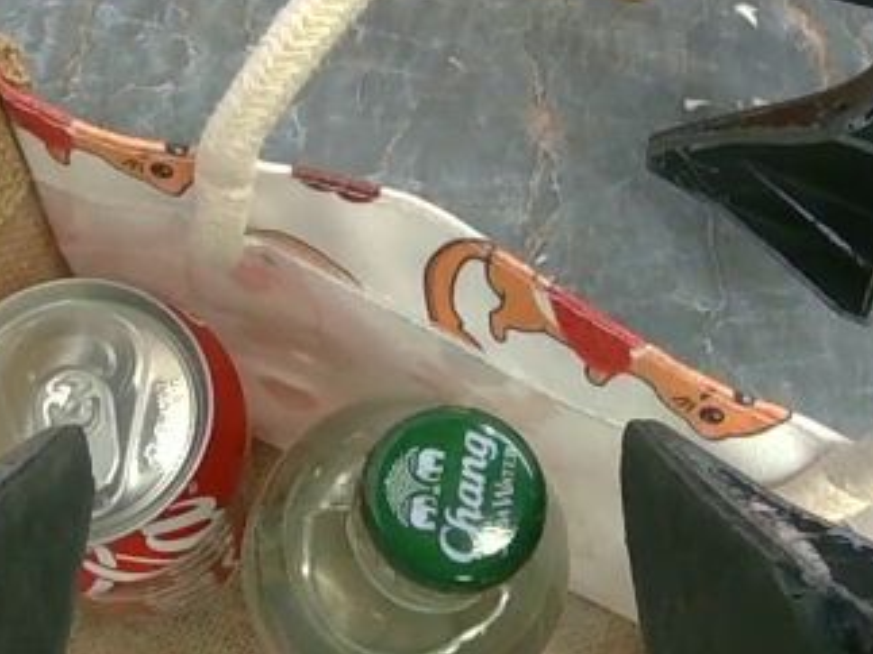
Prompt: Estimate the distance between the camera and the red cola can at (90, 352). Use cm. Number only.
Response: 20.7

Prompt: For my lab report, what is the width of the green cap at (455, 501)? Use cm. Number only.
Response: 2.6

